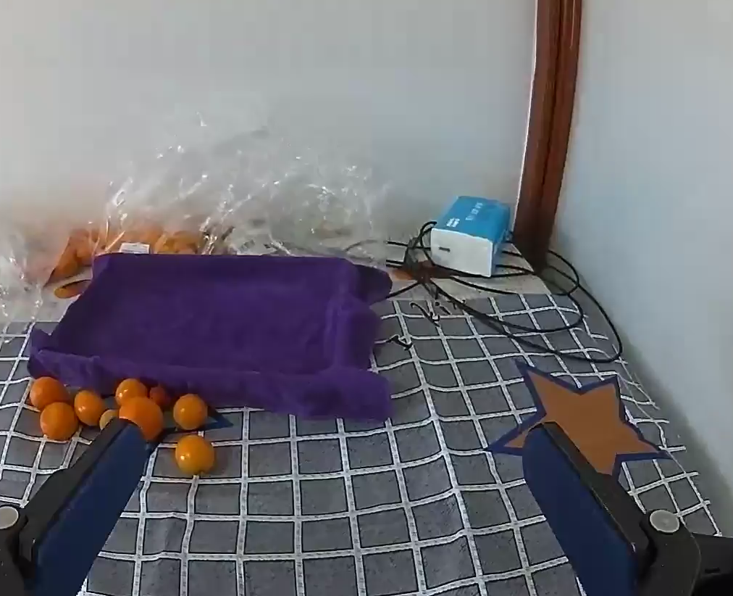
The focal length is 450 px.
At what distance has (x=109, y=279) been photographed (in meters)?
0.514

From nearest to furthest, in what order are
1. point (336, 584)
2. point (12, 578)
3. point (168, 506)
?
point (12, 578), point (336, 584), point (168, 506)

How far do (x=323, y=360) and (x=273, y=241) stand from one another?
20.7cm

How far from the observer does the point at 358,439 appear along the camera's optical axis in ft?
1.236

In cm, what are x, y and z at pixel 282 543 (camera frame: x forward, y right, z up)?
(29.2, -5.9, -18.2)

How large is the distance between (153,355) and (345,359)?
211 mm

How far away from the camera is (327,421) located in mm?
392

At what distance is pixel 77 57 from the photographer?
492mm

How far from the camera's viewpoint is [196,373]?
1.272ft

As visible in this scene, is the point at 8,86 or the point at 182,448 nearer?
the point at 182,448

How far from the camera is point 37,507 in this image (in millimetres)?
62

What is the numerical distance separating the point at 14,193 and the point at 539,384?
837 millimetres

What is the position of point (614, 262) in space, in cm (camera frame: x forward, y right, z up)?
(55.8, 35.0, 4.9)

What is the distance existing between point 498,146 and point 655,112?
297 mm

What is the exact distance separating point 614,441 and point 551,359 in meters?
0.126

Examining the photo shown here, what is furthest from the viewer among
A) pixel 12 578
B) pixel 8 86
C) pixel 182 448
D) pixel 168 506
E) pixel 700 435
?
pixel 8 86

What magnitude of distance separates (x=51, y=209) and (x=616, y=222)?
882 mm

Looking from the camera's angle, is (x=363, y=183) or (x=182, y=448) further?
(x=363, y=183)

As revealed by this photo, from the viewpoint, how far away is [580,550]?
0.249 feet

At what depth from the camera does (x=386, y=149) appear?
66.6 cm

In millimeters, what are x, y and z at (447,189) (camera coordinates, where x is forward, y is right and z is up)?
(718, 135, 178)

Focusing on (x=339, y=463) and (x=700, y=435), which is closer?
(x=339, y=463)

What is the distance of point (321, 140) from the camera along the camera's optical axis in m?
0.641
